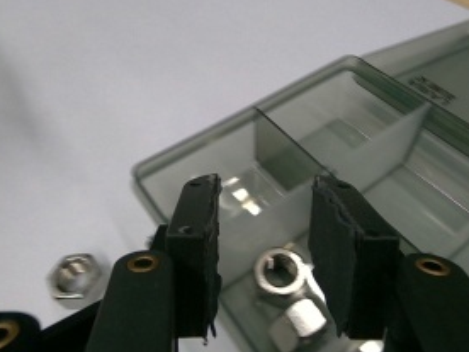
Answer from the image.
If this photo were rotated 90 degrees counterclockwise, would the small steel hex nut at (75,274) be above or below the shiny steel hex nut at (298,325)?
Below
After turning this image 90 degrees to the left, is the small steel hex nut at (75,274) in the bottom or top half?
Bottom
